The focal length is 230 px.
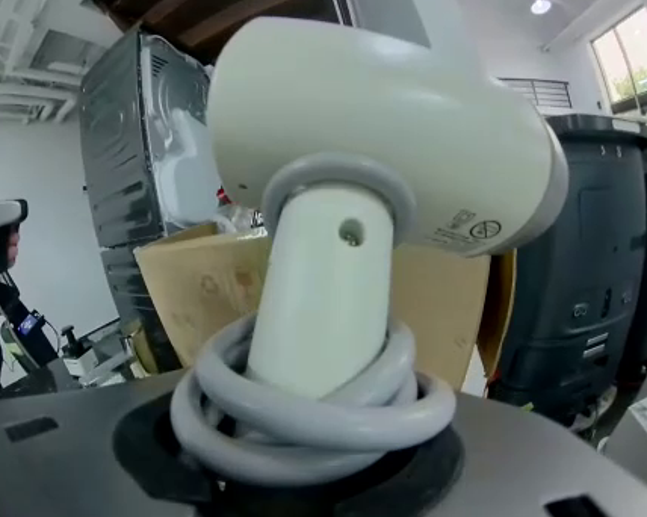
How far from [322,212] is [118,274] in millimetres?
1091

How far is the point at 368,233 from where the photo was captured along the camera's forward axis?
0.080 meters

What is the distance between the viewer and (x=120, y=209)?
643 millimetres

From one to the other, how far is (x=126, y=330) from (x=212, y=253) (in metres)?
0.275

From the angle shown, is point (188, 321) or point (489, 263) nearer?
point (489, 263)

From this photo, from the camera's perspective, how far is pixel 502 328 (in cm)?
26.0

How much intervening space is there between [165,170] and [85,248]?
195.0 cm

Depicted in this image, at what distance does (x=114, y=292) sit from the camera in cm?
78.7

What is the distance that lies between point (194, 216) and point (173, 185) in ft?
0.446

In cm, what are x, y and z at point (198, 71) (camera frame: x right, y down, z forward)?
(-53.5, -84.6, 75.4)

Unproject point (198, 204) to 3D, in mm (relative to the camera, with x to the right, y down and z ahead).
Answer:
(-453, -199, 746)

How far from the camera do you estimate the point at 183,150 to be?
691 millimetres

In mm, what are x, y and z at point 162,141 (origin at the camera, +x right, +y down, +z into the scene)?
(-545, -410, 617)

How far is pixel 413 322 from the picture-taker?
10.23 inches

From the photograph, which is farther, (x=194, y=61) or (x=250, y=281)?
(x=194, y=61)

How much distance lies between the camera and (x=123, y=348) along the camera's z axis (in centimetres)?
32.8

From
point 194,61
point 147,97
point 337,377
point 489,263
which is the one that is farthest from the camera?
point 194,61

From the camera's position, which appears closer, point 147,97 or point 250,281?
point 250,281

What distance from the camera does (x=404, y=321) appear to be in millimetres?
261

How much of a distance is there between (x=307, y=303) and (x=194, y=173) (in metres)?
0.861

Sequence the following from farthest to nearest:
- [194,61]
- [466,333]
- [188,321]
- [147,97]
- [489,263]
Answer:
[194,61], [147,97], [188,321], [466,333], [489,263]

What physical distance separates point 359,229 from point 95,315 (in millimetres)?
2713

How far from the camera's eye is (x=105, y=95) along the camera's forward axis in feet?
1.713
